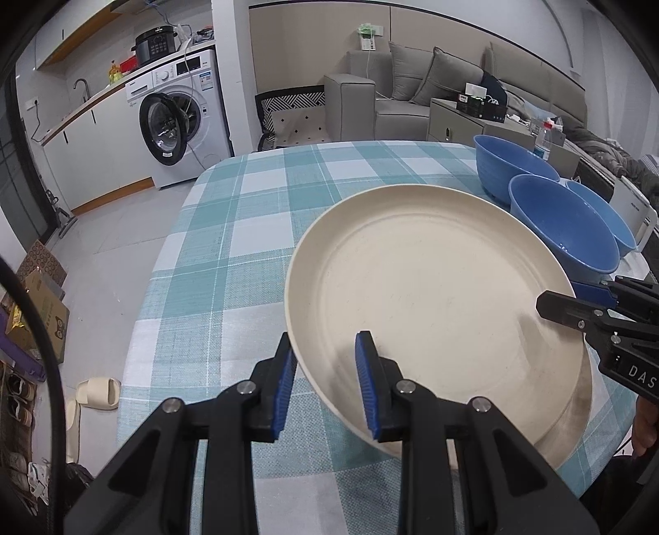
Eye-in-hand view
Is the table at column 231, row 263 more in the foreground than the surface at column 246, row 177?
yes
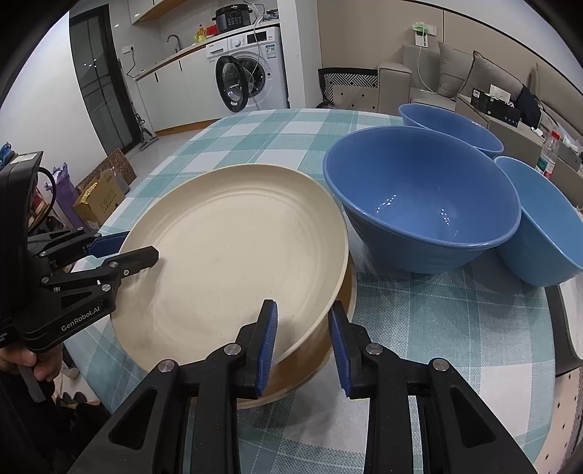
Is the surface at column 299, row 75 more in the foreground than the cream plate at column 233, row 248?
no
